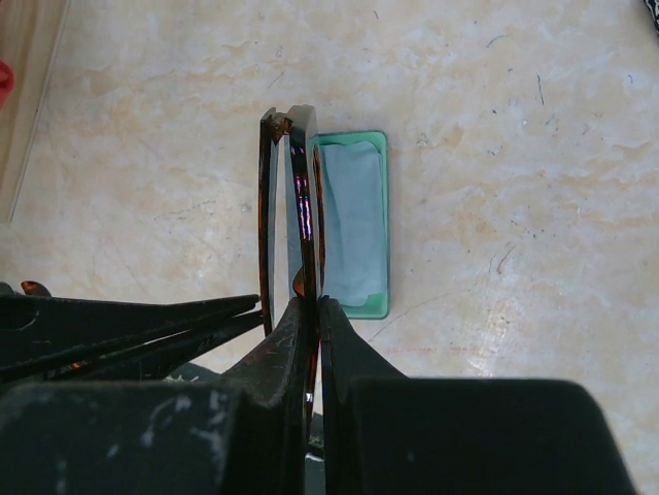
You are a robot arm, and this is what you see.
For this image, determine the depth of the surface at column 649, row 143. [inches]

12.4 inches

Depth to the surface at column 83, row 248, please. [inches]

16.5 inches

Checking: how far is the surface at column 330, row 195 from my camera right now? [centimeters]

35.3 centimeters

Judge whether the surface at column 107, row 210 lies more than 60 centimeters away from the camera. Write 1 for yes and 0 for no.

0

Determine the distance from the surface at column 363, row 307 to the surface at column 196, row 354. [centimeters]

24.7 centimeters

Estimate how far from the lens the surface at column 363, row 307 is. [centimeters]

36.0 centimeters

